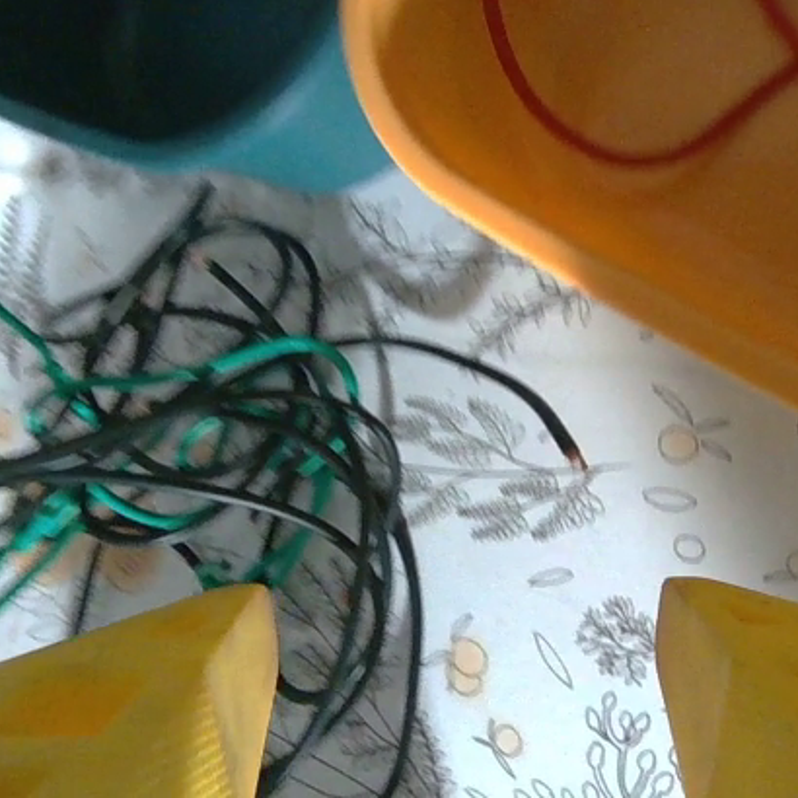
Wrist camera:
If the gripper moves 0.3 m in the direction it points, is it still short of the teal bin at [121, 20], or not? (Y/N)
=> N
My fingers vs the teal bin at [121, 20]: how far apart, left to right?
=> left 11.5 cm
